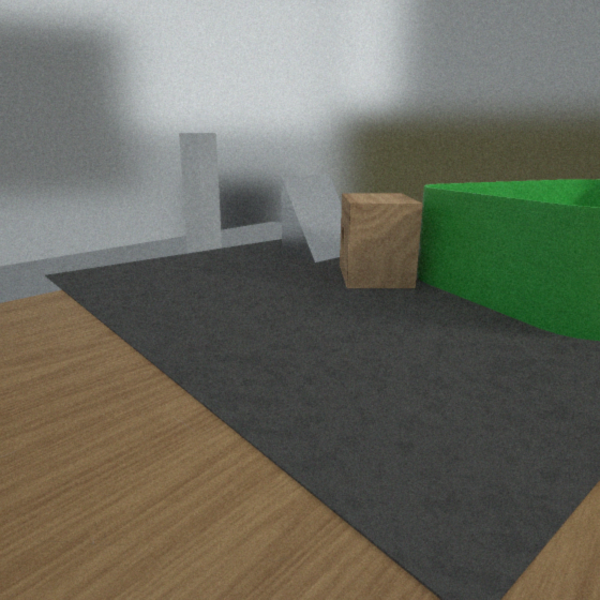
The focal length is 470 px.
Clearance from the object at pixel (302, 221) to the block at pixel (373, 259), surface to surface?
Around 2.3 cm
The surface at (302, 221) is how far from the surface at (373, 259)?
Around 12.1 cm
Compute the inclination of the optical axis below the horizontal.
Around 18°
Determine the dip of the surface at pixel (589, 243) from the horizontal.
Around 90°
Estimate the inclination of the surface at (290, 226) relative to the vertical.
Around 0°
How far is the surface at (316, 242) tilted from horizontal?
Around 58°
